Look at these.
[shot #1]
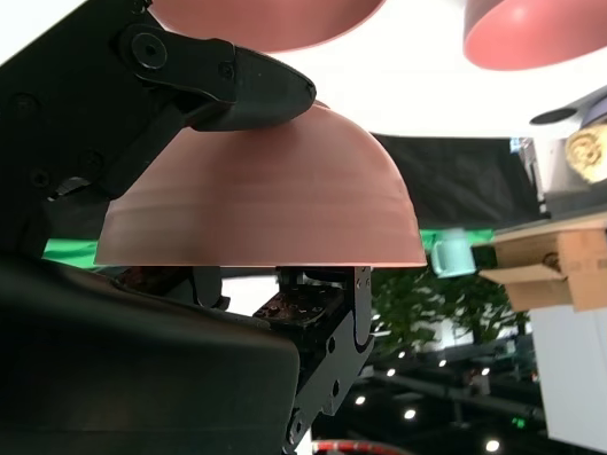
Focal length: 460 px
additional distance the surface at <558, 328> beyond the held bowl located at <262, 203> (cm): 194
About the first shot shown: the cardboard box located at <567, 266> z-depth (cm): 175
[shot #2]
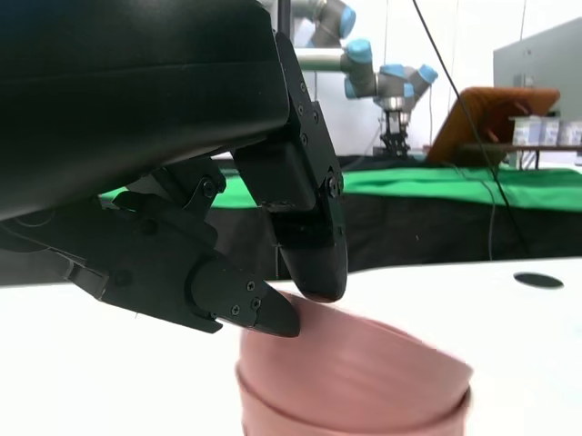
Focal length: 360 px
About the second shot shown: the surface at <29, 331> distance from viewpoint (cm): 38
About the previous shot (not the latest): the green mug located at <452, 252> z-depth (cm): 93
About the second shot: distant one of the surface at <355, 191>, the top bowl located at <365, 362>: surface at <355, 191>
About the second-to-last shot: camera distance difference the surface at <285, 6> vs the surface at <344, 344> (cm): 12
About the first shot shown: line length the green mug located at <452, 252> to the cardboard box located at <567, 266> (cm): 111
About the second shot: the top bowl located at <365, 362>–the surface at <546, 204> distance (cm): 83
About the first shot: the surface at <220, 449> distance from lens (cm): 7
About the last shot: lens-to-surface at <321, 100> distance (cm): 194
